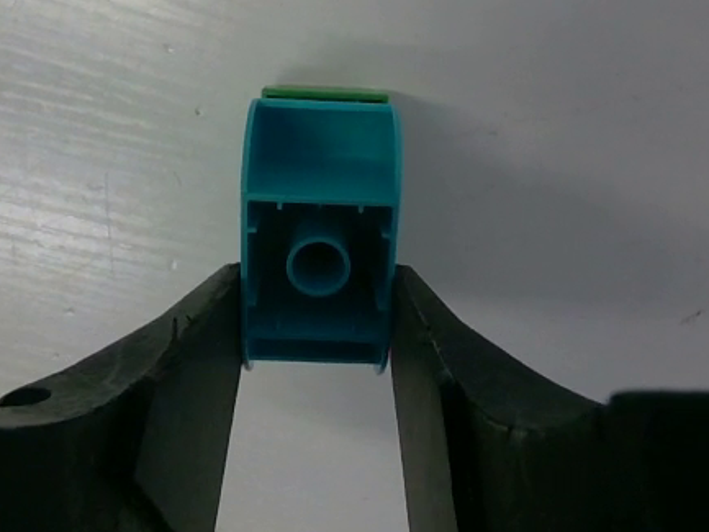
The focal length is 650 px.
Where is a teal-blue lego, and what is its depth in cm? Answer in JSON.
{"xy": [321, 211], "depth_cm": 13.7}
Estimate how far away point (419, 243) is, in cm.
18.4
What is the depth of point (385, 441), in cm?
20.3
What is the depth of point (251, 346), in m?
0.137
